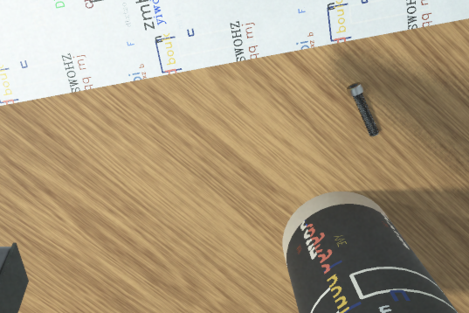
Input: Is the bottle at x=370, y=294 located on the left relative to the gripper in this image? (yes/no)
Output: No.
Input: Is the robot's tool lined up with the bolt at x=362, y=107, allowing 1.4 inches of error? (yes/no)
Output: No.
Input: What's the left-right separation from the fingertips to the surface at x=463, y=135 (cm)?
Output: Right: 12 centimeters.
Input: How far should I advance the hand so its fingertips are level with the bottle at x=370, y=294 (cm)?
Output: 5 centimeters.
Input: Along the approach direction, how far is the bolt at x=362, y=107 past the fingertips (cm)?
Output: 14 centimeters.
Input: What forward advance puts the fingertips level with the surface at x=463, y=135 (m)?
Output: 0.14 meters.
